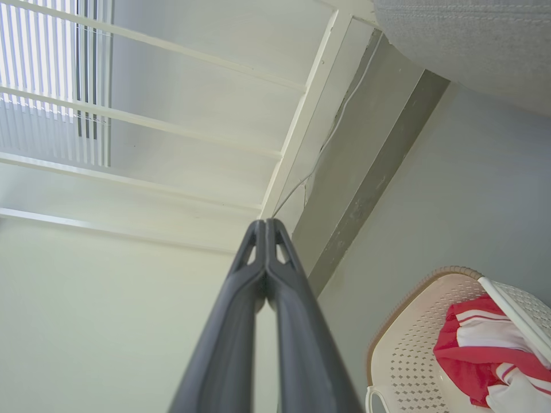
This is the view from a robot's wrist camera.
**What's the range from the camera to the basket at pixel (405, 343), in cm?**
52

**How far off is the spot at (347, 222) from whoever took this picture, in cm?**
82

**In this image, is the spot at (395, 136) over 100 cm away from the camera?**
no

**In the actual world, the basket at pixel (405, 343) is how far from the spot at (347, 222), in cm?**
36

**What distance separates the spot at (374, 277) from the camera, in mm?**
686

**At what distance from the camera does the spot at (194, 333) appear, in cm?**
97

